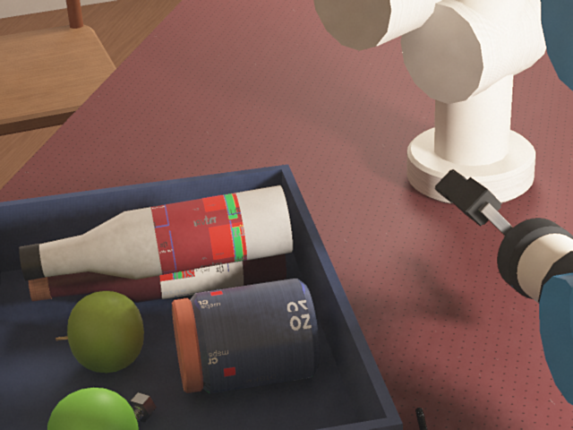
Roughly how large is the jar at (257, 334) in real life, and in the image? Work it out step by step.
Actual span ≈ 11.2 cm
Edges: (176, 347), (317, 326)
Span in pixels = √((317 − 176)² + (347 − 326)²) = 143 px
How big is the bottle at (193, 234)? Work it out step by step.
Actual span ≈ 23.1 cm
Edges: (20, 264), (289, 218)
Span in pixels = √((289 − 20)² + (264 − 218)²) = 273 px
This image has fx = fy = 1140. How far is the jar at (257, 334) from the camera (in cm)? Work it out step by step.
Depth = focal length × actual span / span in pixels = 1140 × 11.2 / 143 = 89.3 cm
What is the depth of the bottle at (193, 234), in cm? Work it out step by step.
Depth = focal length × actual span / span in pixels = 1140 × 23.1 / 273 = 96.5 cm
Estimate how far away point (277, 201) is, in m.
0.980
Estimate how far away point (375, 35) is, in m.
1.082
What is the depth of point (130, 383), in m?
0.948
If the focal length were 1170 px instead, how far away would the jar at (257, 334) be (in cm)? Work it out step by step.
Depth = focal length × actual span / span in pixels = 1170 × 11.2 / 143 = 91.6 cm
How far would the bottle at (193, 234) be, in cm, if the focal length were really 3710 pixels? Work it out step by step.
Depth = focal length × actual span / span in pixels = 3710 × 23.1 / 273 = 313.9 cm
